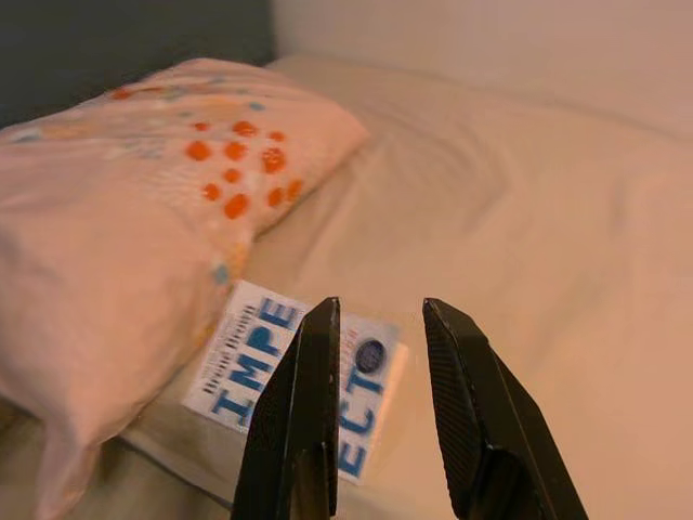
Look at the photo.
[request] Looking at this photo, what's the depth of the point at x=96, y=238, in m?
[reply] 0.442m
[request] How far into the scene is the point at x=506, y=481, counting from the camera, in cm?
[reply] 6.8cm
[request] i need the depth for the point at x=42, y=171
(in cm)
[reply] 48.3cm
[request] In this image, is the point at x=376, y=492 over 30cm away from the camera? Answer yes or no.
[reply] yes
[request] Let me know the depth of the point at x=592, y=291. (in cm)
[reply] 54.2cm
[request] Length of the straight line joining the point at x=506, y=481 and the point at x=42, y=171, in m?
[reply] 0.564m
